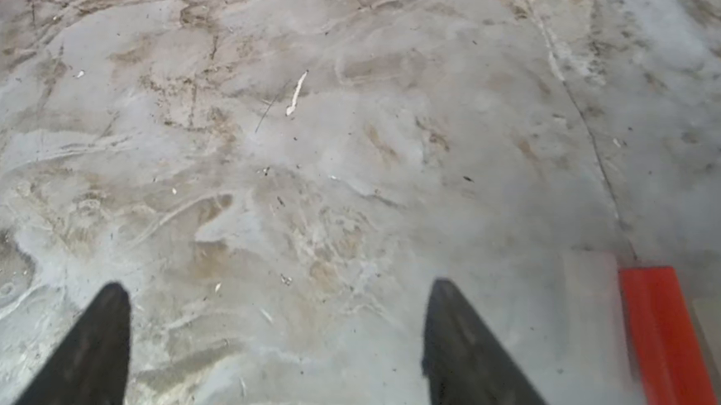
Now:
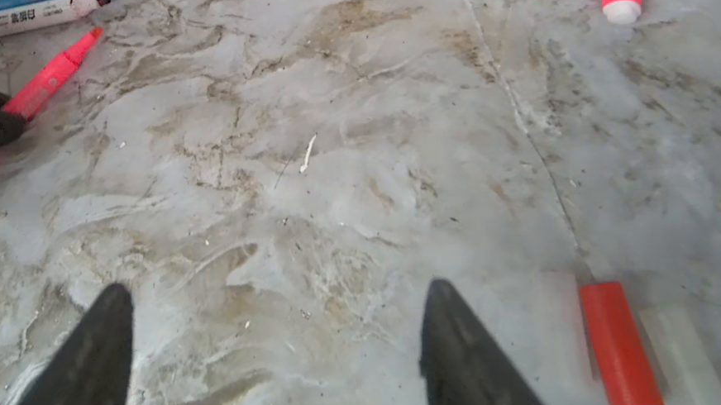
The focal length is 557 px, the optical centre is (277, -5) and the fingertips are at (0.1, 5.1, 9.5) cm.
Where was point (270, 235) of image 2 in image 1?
[248, 186]
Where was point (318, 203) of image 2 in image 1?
[306, 152]
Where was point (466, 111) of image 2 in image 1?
[489, 51]
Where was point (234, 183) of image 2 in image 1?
[208, 124]
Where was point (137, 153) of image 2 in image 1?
[97, 84]
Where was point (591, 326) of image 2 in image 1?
[632, 317]
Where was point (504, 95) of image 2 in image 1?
[537, 34]
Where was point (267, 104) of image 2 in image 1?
[250, 33]
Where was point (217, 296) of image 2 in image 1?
[184, 253]
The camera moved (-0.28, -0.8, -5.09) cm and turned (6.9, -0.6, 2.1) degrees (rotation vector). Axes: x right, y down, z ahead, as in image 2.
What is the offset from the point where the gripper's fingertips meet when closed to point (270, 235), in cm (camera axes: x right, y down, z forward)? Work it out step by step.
Same point in image 1: (248, 186)
Lens distortion: small, but non-square pixels can throw off triangulation
Estimated depth: about 26.9 cm
Right of the camera: about -0.3 cm
Down from the camera: about 10.8 cm
Offset = (right, down, depth) - fingertips = (-0.3, 10.8, 26.9) - (0.1, 5.1, 9.5) = (-0.4, 5.7, 17.4) cm
Between the fingers? no
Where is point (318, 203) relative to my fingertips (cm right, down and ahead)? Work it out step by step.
Same point in image 1: (306, 152)
Lens distortion: small, but non-square pixels can throw off triangulation
Estimated depth: about 26.9 cm
Right of the camera: about 2.0 cm
Down from the camera: about 9.4 cm
Offset = (right, down, depth) - fingertips = (2.0, 9.4, 26.9) - (0.1, 5.1, 9.5) = (1.9, 4.3, 17.4) cm
Between the fingers? no
